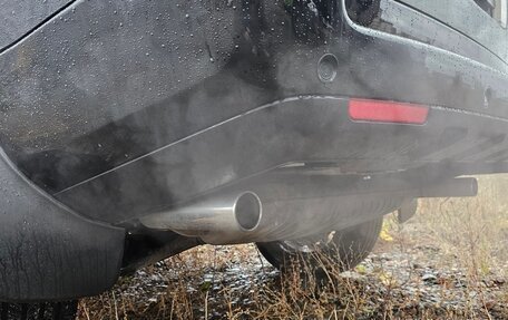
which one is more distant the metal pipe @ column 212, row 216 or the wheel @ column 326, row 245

The wheel lies farther out.

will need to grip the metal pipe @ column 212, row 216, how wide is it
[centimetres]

roughly 7.0 centimetres

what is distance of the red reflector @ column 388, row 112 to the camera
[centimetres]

Maybe 178.0 centimetres.

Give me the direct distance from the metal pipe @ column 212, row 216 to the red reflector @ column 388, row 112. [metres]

They're about 0.404 metres apart.

